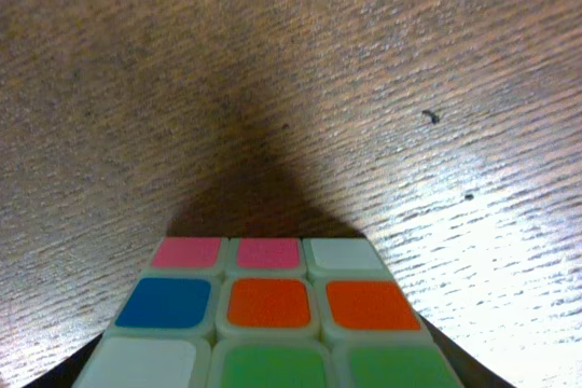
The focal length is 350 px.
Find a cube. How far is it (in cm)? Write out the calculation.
Pixel: (163, 362)
Edge pixels: (87, 362), (209, 362)
Size in the image = 209 - 87 = 122 px
Real size ≈ 2.0 cm
Distance = focal length · real size / size in the image = 350 · 2.0 / 122 = 5.7 cm
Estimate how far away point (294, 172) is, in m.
0.09
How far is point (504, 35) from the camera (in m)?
0.08
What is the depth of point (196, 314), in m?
0.07
